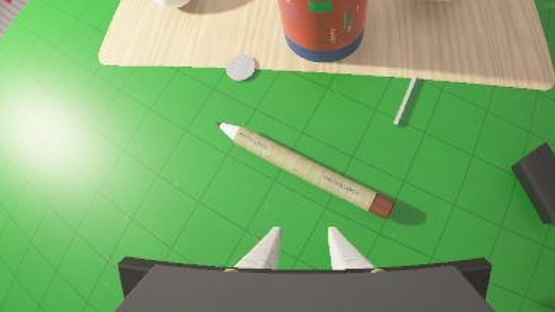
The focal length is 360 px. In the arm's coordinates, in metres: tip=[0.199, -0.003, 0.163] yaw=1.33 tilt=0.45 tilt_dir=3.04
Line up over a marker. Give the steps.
Marker: pixel (310, 171)
Spot straight below the gripper: (313, 241)
Gap right in the picture ≈ -0.002 m
Gap up in the picture ≈ 0.040 m
Picture right, in the arm's axes = (cos(yaw), sin(yaw)) = (cos(1.33), sin(1.33)) = (0.238, 0.971)
Picture up, in the arm's axes = (-sin(yaw), cos(yaw)) = (-0.971, 0.238)
Move = gap right × picture right + gap up × picture up = -0.002 × (0.238, 0.971) + 0.040 × (-0.971, 0.238) = (-0.039, 0.008) m
New position = tip + move = (0.199, -0.003) + (-0.039, 0.008) = (0.160, 0.005) m
Length of the move = √((-0.039)² + 0.008²) = 0.040 m
Lined up before moving (within 0.02 m)? 0.040 ≥ 0.02, so no
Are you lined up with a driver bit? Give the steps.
Driver bit: pixel (405, 100)
Spot straight below the gripper: (313, 241)
Gap right in the picture ≈ 0.062 m
Gap up in the picture ≈ 0.088 m
Picture right, in the arm's axes = (cos(yaw), sin(yaw)) = (cos(1.33), sin(1.33)) = (0.238, 0.971)
Picture up, in the arm's axes = (-sin(yaw), cos(yaw)) = (-0.971, 0.238)
Move = gap right × picture right + gap up × picture up = 0.062 × (0.238, 0.971) + 0.088 × (-0.971, 0.238) = (-0.071, 0.081) m
New position = tip + move = (0.199, -0.003) + (-0.071, 0.081) = (0.128, 0.078) m
Length of the move = √((-0.071)² + 0.081²) = 0.108 m
Lined up (within 0.02 m)? 0.108 ≥ 0.02, so no
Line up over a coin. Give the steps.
Coin: pixel (240, 68)
Spot straight below the gripper: (313, 241)
Gap right in the picture ≈ -0.050 m
Gap up in the picture ≈ 0.116 m
Picture right, in the arm's axes = (cos(yaw), sin(yaw)) = (cos(1.33), sin(1.33)) = (0.238, 0.971)
Picture up, in the arm's axes = (-sin(yaw), cos(yaw)) = (-0.971, 0.238)
Move = gap right × picture right + gap up × picture up = -0.050 × (0.238, 0.971) + 0.116 × (-0.971, 0.238) = (-0.125, -0.021) m
New position = tip + move = (0.199, -0.003) + (-0.125, -0.021) = (0.074, -0.024) m
Length of the move = √((-0.125)² + (-0.021)²) = 0.127 m
Lined up before moving (within 0.02 m)? 0.127 ≥ 0.02, so no
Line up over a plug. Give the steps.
Plug: pixel (547, 187)
Spot straight below the gripper: (313, 241)
Gap right in the picture ≈ 0.146 m
Gap up in the picture ≈ 0.020 m
Picture right, in the arm's axes = (cos(yaw), sin(yaw)) = (cos(1.33), sin(1.33)) = (0.238, 0.971)
Picture up, in the arm's axes = (-sin(yaw), cos(yaw)) = (-0.971, 0.238)
Move = gap right × picture right + gap up × picture up = 0.146 × (0.238, 0.971) + 0.020 × (-0.971, 0.238) = (0.015, 0.147) m
New position = tip + move = (0.199, -0.003) + (0.015, 0.147) = (0.214, 0.144) m
Length of the move = √(0.015² + 0.147²) = 0.148 m
Lined up before moving (within 0.02 m)? 0.148 ≥ 0.02, so no
